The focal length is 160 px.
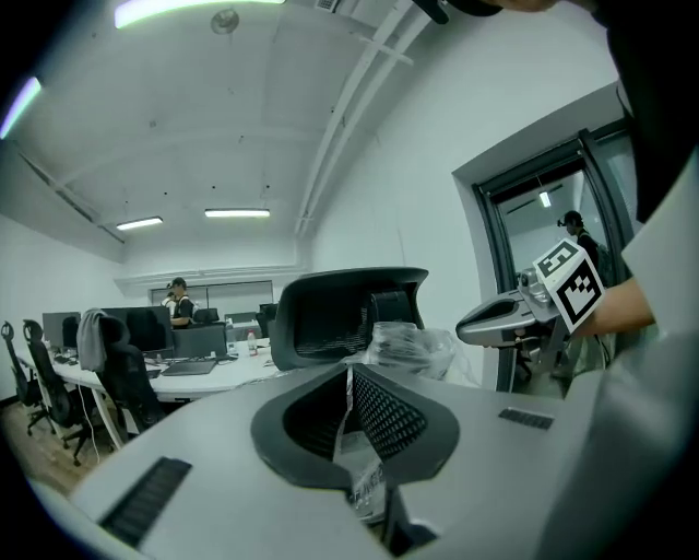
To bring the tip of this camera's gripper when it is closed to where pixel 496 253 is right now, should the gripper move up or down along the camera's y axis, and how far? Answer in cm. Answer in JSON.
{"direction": "up", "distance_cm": 21.8}

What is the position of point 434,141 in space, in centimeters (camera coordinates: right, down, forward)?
(57.0, -94.6, 85.7)

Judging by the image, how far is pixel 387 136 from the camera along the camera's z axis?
4.206 ft

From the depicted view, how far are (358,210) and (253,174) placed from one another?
218.8 cm

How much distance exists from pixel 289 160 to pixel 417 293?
2.835m

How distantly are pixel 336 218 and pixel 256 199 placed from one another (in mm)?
2067

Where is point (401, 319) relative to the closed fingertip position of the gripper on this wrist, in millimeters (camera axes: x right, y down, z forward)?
(65, 4, 118)

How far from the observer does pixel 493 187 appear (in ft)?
2.516

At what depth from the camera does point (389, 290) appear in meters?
0.241

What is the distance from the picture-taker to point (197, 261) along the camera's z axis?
3.107m

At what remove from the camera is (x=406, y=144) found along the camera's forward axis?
3.570 ft

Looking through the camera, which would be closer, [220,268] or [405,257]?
[405,257]

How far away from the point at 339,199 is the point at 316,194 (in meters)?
0.408

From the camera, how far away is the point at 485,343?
166mm

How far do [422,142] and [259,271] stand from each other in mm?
3951

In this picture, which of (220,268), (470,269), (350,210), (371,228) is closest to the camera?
(470,269)

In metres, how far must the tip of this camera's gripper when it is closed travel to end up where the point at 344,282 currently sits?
0.135

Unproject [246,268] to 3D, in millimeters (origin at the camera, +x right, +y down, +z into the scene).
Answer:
(-2485, -283, 3564)

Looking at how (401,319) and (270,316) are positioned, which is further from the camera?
(270,316)

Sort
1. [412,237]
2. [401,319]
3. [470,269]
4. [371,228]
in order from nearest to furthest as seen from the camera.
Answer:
[401,319] → [470,269] → [412,237] → [371,228]

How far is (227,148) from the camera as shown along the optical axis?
174.7cm

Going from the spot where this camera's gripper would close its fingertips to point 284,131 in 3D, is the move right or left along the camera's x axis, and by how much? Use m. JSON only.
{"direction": "left", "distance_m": 0.920}

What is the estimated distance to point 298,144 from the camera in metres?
2.047

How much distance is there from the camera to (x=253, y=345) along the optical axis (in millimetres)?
1132

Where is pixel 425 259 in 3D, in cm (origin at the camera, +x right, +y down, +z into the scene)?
(51.9, -14.2, 107.9)

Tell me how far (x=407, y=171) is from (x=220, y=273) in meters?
4.192
